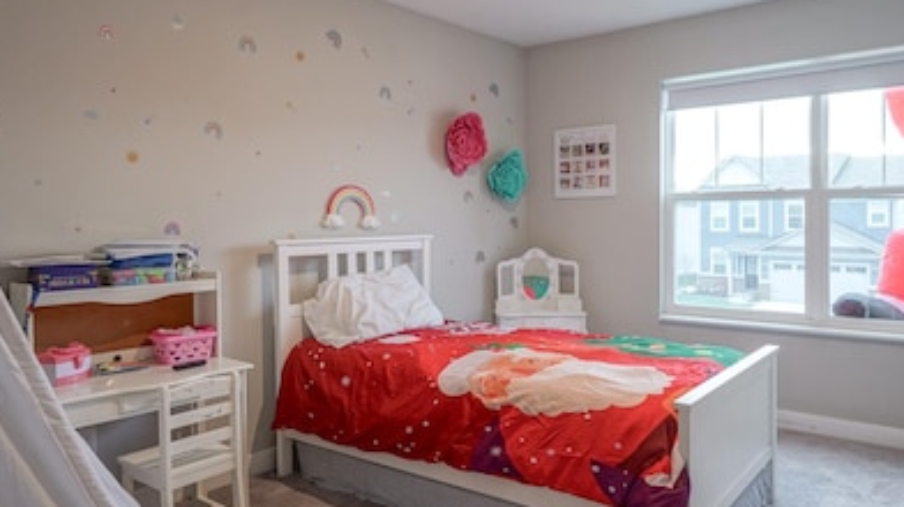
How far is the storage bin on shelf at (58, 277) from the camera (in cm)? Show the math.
Edge pixels: (24, 277), (101, 274)
True size ~ 28.4 cm
Size in pixels = sqrt((101 - 24)**2 + (277 - 274)**2) = 77 px
Focal length ~ 650 px
Distance from the camera = focal length * true size / size in pixels = 650 * 28.4 / 77 = 239.7 cm
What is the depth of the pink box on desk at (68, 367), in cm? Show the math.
Edge pixels: (39, 361), (92, 361)
True size ~ 19.7 cm
Size in pixels = 92 - 39 = 53 px
Distance from the camera = focal length * true size / size in pixels = 650 * 19.7 / 53 = 241.6 cm
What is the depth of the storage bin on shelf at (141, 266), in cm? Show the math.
Edge pixels: (106, 271), (176, 266)
True size ~ 28.0 cm
Size in pixels = sqrt((176 - 106)**2 + (271 - 266)**2) = 70 px
Distance from the camera = focal length * true size / size in pixels = 650 * 28.0 / 70 = 260.0 cm
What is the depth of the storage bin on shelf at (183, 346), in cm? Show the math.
Edge pixels: (152, 349), (217, 343)
True size ~ 27.1 cm
Size in pixels = sqrt((217 - 152)**2 + (349 - 343)**2) = 65 px
Distance from the camera = focal length * true size / size in pixels = 650 * 27.1 / 65 = 271.0 cm
